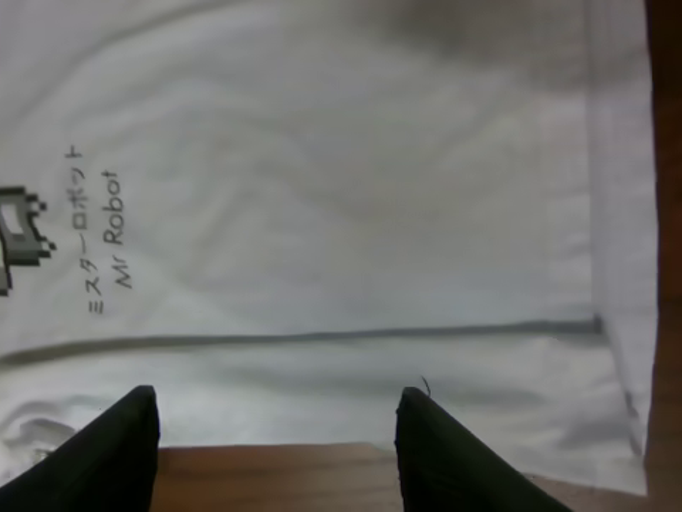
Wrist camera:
- Which horizontal and vertical shift centers the end effector on the white garment at <334, 144>? A rough figure will do.
- Right: 28 mm; up: 23 mm
- depth of the white garment at <334, 144>
A rough figure will do.
- Roughly 243 mm
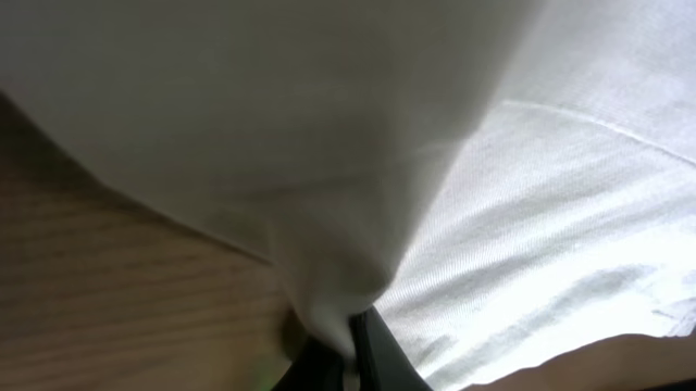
- Which horizontal and vertical shift centers the end effector on the white fabric at <274, 115>? A rough figure will do.
- Left: 13 mm; up: 57 mm
- depth of the white fabric at <274, 115>
A rough figure will do.
- Roughly 67 mm
